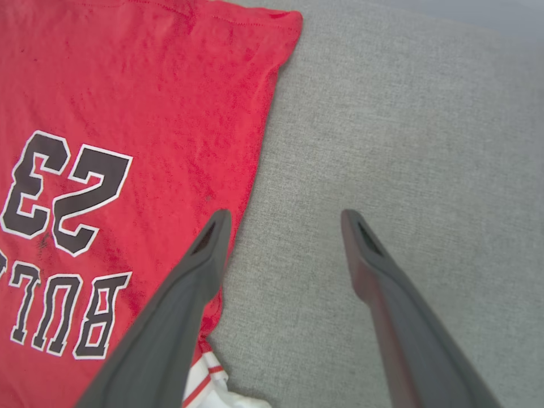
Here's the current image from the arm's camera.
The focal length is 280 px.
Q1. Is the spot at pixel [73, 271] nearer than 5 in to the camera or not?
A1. No.

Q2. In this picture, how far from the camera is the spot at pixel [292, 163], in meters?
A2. It's about 0.203 m away.

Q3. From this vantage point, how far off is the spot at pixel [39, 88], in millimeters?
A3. It's about 226 mm away.

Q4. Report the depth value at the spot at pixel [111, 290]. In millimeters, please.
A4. Estimated at 197 mm.

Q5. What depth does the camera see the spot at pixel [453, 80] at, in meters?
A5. That's 0.213 m.

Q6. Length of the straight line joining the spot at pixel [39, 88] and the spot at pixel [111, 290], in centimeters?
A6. Looks like 17.9 cm.

